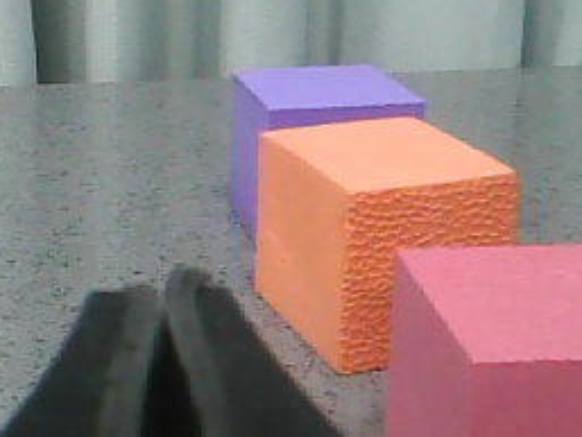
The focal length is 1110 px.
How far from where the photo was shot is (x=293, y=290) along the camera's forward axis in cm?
37.4

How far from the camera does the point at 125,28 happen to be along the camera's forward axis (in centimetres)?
65.9

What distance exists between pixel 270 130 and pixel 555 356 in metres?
0.19

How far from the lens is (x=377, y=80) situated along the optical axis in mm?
449

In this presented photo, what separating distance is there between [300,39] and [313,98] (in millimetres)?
285

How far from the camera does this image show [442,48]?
2.345ft

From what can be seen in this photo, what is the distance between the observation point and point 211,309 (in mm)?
113

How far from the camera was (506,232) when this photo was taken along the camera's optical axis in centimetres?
35.7

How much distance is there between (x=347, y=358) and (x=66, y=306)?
0.10m

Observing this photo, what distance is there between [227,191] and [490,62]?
286 mm

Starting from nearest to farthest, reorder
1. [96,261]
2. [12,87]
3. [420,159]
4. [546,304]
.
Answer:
[546,304] → [420,159] → [96,261] → [12,87]

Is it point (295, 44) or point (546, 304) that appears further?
point (295, 44)

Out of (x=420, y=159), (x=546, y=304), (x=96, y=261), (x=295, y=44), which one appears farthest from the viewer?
(x=295, y=44)

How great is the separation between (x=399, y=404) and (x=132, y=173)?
245 mm

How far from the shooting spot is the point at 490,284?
0.28 meters

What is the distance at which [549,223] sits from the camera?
1.559ft

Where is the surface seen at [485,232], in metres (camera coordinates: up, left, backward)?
(-0.004, -0.059, -0.354)

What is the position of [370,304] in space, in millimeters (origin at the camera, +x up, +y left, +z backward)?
(-26, -24, -347)

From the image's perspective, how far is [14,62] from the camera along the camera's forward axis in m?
0.64

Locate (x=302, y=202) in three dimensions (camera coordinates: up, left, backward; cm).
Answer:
(0.5, -0.4, -36.0)

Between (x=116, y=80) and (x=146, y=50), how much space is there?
0.03m

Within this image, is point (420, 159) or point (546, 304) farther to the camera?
point (420, 159)

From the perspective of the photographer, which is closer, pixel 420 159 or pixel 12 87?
pixel 420 159
